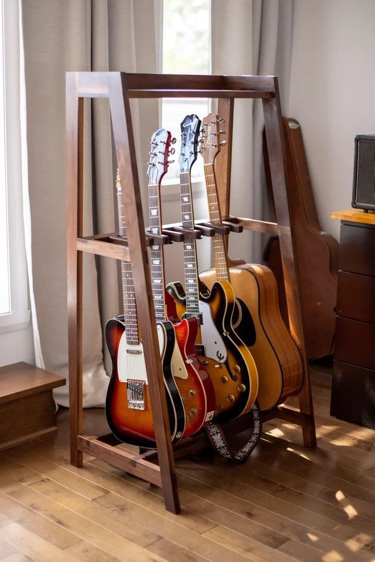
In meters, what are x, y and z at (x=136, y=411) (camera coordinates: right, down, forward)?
(-0.16, 0.42, 2.25)

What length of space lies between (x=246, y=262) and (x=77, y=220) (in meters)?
1.46

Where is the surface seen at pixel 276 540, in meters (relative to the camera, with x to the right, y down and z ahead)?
(0.25, 0.74, 1.98)

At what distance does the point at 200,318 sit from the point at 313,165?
4.83 feet

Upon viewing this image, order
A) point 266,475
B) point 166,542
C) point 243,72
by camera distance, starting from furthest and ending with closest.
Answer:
point 243,72 → point 266,475 → point 166,542

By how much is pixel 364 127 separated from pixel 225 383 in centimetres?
159

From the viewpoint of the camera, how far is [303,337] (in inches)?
98.8

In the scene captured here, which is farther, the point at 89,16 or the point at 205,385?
the point at 89,16

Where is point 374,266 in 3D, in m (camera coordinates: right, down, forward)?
(0.69, -0.05, 2.59)

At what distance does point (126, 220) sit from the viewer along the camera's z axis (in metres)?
2.03

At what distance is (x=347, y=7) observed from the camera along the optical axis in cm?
330

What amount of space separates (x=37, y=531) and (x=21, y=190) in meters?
1.33

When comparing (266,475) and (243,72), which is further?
(243,72)

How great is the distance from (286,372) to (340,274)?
0.49m

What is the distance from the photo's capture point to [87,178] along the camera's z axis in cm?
279

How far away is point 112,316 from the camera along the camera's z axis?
297 centimetres

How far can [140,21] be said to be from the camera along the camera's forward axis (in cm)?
288

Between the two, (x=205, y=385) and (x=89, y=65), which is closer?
(x=205, y=385)

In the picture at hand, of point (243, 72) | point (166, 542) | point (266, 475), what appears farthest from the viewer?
point (243, 72)

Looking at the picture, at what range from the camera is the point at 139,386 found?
222 centimetres

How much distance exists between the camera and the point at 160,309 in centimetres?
227

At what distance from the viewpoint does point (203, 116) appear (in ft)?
10.9

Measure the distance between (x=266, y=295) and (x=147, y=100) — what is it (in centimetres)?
103
